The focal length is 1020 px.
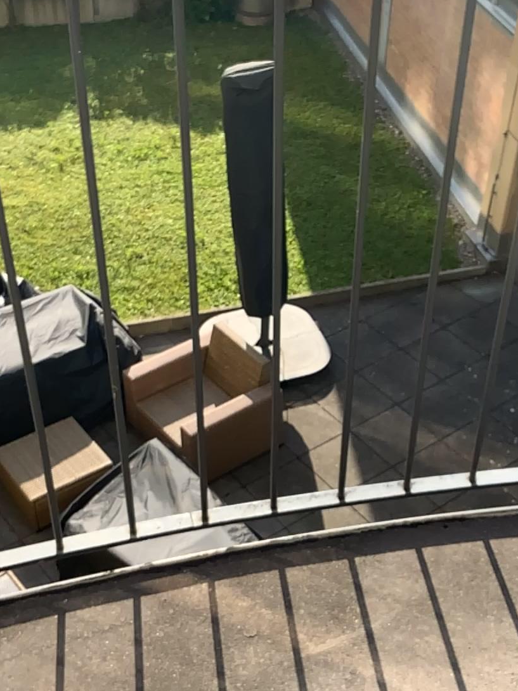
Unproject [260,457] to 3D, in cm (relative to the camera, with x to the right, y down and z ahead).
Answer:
(0, 20, 178)

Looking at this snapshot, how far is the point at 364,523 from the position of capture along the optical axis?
1842mm

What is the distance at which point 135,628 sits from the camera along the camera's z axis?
168 cm

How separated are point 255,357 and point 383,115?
44cm

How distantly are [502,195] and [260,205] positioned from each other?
1.17ft

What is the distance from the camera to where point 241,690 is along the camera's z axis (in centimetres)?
158

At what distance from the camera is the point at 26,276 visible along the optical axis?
1601 millimetres

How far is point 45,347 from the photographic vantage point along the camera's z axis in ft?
4.97

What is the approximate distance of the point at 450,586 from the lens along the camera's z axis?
1.75m

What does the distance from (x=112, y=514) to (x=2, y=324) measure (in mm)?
461

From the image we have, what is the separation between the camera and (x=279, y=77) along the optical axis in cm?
144

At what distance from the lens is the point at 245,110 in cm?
137

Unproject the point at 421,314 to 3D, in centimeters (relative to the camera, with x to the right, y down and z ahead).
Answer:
(27, -5, 169)

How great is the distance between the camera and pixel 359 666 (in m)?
1.62

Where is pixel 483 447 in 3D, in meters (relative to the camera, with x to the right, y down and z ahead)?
(0.40, 0.18, 1.77)
